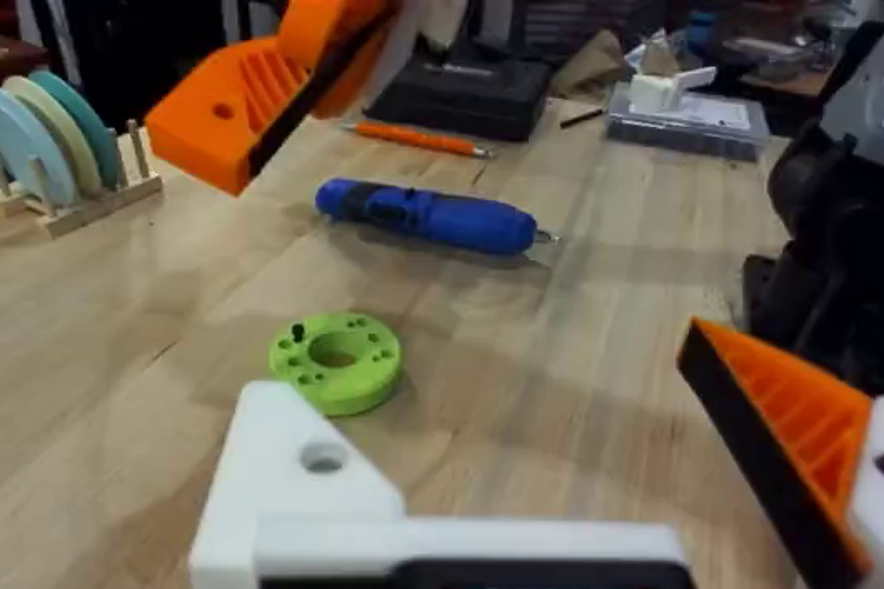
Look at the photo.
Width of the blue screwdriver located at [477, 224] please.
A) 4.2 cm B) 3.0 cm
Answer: A
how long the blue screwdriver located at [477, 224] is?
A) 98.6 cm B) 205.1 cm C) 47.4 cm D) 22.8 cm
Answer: D
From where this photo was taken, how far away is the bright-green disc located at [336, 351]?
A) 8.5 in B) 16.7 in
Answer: B
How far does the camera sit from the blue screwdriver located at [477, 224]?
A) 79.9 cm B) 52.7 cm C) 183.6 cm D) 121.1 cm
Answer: B
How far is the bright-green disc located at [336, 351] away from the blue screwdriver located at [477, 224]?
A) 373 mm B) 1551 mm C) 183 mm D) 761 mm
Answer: C
